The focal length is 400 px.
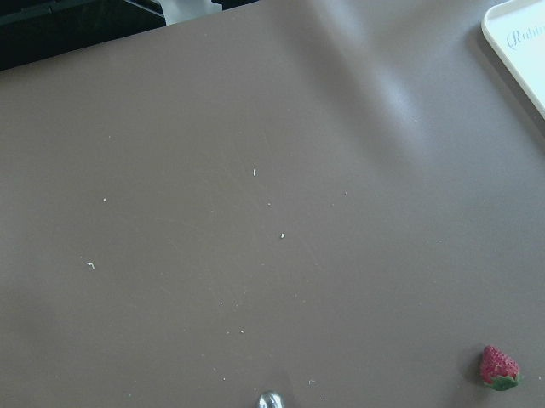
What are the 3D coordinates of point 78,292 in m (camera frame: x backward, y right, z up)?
(-0.351, -0.172, -0.077)

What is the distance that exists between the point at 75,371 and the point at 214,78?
0.314m

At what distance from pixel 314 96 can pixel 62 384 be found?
1.202ft

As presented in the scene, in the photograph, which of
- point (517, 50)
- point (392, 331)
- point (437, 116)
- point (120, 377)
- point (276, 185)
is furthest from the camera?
point (517, 50)

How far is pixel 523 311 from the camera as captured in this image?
0.385 meters

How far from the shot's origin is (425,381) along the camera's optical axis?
35.6 centimetres

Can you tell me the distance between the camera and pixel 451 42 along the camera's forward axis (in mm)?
482

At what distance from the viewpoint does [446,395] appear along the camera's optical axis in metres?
0.354

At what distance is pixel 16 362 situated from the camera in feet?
1.080

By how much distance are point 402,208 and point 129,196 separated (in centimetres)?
27.2

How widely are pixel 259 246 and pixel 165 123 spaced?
0.161 meters

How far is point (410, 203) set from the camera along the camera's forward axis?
410mm

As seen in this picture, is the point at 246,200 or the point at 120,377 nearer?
the point at 120,377

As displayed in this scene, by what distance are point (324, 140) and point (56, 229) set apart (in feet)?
0.908

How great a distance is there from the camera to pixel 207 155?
404 millimetres

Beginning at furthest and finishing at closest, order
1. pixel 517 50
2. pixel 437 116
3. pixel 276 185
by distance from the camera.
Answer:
pixel 517 50, pixel 437 116, pixel 276 185

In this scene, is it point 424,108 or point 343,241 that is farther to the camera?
point 424,108

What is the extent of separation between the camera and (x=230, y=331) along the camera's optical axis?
0.354m

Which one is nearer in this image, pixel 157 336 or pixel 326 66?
pixel 157 336

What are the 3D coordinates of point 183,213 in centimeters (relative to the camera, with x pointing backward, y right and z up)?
(-38.3, -8.6, -0.7)

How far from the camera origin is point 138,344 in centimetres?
34.3

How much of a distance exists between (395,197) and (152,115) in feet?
0.874

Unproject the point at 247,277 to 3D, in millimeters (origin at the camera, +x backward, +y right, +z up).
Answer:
(-370, -24, -67)
